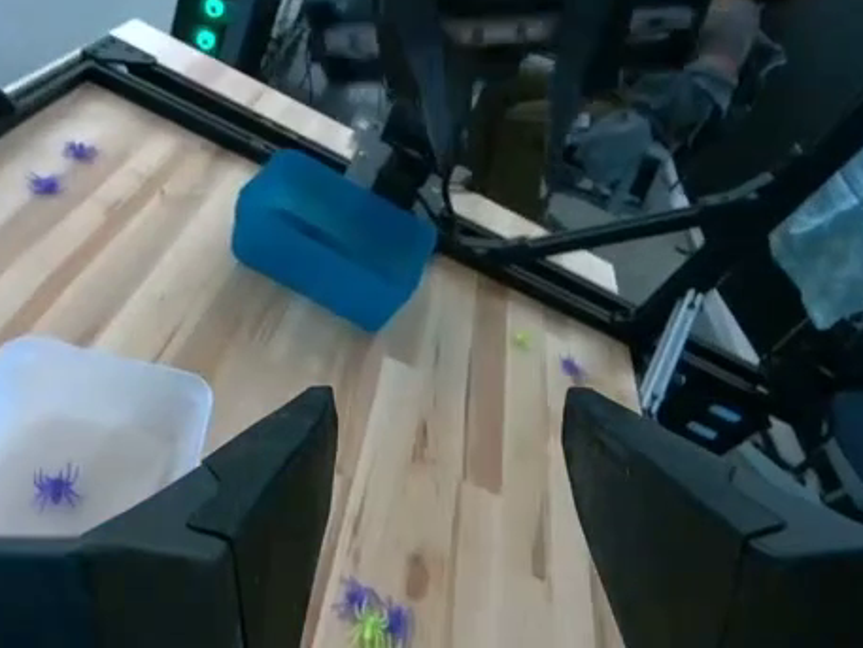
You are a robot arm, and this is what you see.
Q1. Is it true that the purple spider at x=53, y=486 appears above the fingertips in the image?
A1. No.

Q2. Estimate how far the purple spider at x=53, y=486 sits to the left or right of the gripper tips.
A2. Left by 0.226 meters.

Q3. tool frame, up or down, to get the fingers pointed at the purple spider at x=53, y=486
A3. Down.

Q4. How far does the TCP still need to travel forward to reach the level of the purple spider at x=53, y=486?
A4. Around 0.221 meters.

